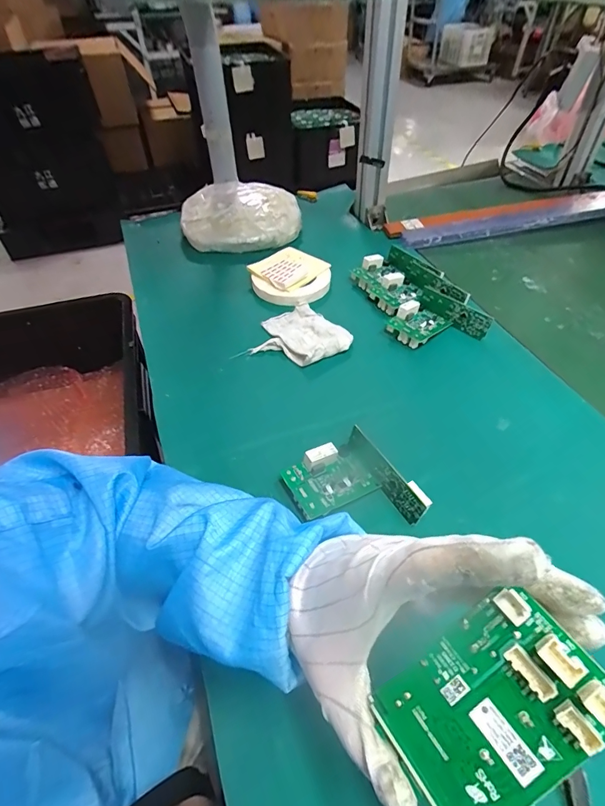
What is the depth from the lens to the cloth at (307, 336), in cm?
51.8
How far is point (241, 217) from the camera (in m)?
0.68
